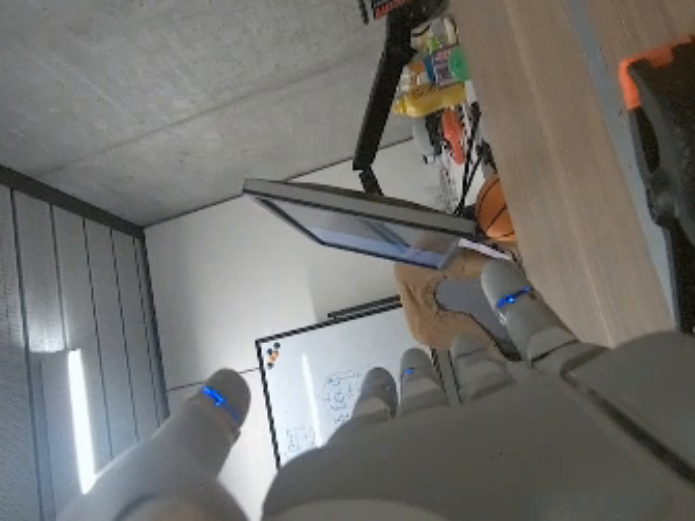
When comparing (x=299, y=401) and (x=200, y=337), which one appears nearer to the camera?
(x=299, y=401)

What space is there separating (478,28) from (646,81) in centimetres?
33.1

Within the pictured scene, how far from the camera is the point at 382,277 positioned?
2277mm

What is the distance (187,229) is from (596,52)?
2.514 metres

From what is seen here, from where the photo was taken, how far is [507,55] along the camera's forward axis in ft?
1.338

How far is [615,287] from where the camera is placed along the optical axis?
0.981ft

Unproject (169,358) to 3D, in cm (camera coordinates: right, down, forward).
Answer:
(-98.5, 49.4, 241.8)

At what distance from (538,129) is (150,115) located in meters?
1.554

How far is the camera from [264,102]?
173.3 centimetres

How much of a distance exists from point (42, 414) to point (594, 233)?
1916 millimetres

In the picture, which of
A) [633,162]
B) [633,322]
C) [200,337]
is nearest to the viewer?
[633,162]

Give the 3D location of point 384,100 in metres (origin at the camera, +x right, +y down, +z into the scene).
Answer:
(0.068, -0.286, 0.935)

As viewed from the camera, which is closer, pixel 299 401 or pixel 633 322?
pixel 633 322

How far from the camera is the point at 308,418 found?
2021mm

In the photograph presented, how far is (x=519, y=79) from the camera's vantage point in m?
0.393

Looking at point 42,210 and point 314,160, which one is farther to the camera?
point 314,160

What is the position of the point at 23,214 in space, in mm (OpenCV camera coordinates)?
(-1314, -169, 1766)

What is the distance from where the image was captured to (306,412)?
202.8 cm

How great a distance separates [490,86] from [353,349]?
165.5 cm

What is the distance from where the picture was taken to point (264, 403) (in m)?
2.282

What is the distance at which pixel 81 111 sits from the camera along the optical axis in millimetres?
1498

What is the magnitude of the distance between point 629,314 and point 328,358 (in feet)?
5.994

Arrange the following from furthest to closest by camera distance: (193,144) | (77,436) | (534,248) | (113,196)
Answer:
1. (113,196)
2. (193,144)
3. (77,436)
4. (534,248)
